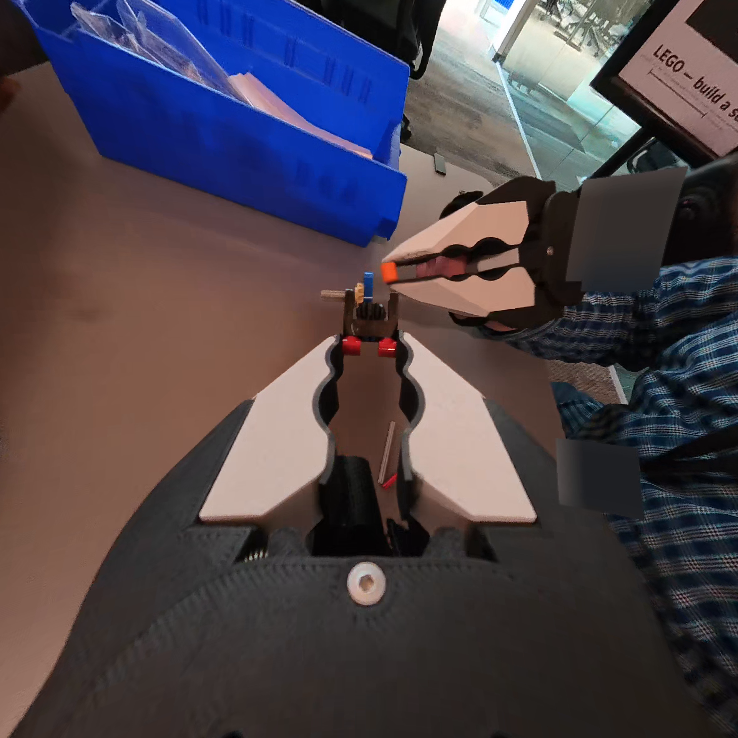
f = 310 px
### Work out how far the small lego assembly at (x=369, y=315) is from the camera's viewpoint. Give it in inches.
5.4 inches.

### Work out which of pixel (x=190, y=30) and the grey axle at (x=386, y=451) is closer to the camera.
The grey axle at (x=386, y=451).

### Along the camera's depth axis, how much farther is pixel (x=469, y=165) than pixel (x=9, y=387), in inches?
75.7 inches.

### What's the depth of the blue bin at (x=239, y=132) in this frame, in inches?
9.9 inches.

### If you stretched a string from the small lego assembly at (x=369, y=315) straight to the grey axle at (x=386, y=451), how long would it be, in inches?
6.5 inches.

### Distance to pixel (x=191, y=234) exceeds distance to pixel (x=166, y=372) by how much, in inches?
2.2 inches.

